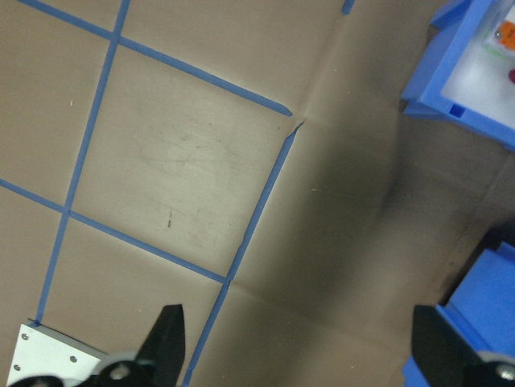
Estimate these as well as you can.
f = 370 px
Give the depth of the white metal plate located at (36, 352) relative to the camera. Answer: 22.1 inches
